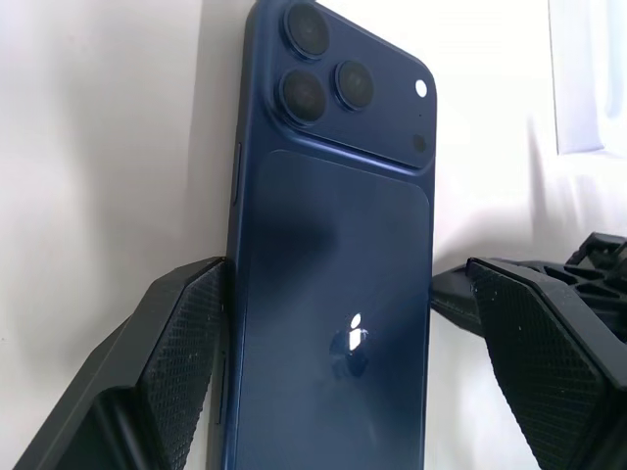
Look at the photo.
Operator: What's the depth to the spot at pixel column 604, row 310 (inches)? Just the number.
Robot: 5.4
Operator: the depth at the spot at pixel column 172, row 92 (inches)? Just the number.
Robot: 3.8
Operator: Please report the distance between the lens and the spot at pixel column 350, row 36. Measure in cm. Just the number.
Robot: 11.8
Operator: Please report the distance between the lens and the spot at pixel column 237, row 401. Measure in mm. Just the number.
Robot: 95
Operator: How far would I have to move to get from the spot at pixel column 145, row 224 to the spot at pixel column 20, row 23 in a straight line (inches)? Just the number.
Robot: 1.9
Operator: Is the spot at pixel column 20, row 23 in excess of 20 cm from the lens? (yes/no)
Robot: No
